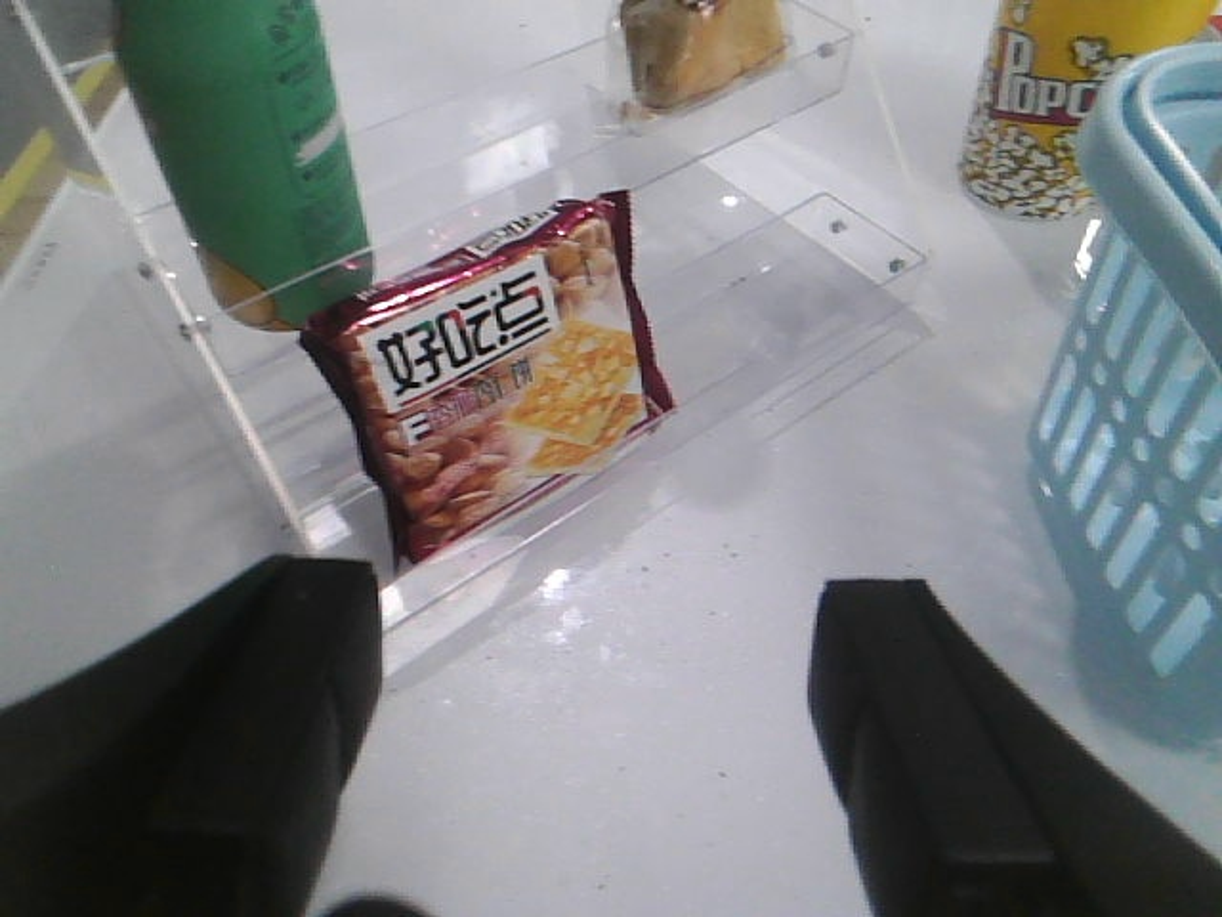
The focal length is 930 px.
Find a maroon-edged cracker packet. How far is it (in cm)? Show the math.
Position in the image: (493, 373)
Edge pixels: (358, 441), (642, 308)
Size in pixels = √((642 - 358)² + (441 - 308)²) = 314 px
Real size ≈ 13.7 cm
Distance = focal length · real size / size in pixels = 930 · 13.7 / 314 = 40.6 cm
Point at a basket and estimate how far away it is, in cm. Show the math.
Position in the image: (1127, 434)
Edge pixels: (1126, 67), (1126, 652)
Size in pixels = 652 - 67 = 585 px
Real size ≈ 21.9 cm
Distance = focal length · real size / size in pixels = 930 · 21.9 / 585 = 34.8 cm
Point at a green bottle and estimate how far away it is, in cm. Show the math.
Position in the image: (231, 85)
Edge pixels: (165, 173), (344, 132)
Size in pixels = √((344 - 165)² + (173 - 132)²) = 184 px
Real size ≈ 6.1 cm
Distance = focal length · real size / size in pixels = 930 · 6.1 / 184 = 30.8 cm
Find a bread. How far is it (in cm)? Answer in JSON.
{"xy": [690, 46], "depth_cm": 42.9}
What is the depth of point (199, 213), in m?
0.33
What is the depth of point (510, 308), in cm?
36.8
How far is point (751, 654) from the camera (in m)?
0.39
